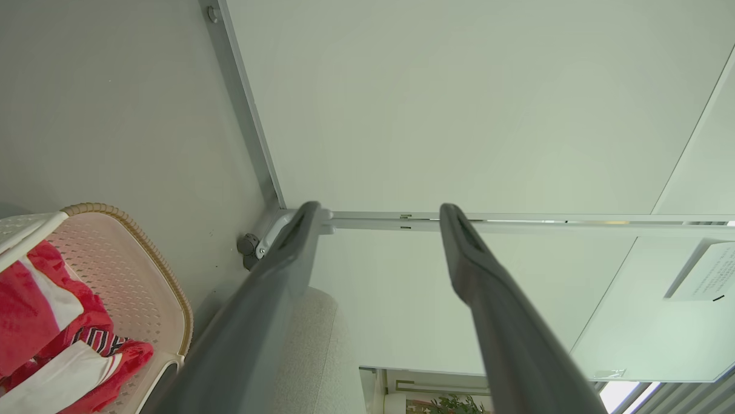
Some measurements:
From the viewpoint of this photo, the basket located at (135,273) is 43 centimeters away.
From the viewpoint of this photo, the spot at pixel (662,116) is 67 centimeters away.
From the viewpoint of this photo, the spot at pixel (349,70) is 71 centimeters away.
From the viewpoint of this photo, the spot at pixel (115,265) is 42 centimeters away.
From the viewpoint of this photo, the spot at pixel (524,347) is 6 centimeters away.
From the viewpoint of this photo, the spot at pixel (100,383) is 38 centimeters away.
